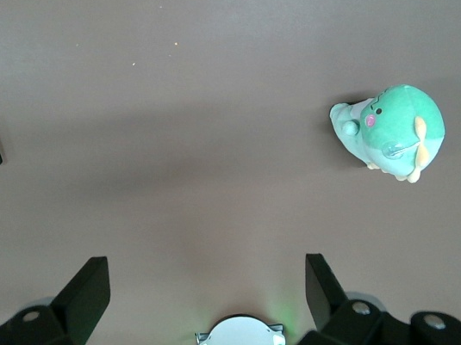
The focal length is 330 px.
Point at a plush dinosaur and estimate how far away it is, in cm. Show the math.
Location: (393, 130)
Edges: (379, 94), (406, 179)
Size in pixels = √((406 - 379)² + (179 - 94)²) = 89 px
Actual size ≈ 12.2 cm
Depth = focal length × actual size / size in pixels = 330 × 12.2 / 89 = 45.2 cm
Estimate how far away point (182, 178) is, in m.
0.622
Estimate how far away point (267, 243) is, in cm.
65.9
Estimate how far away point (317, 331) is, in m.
0.087
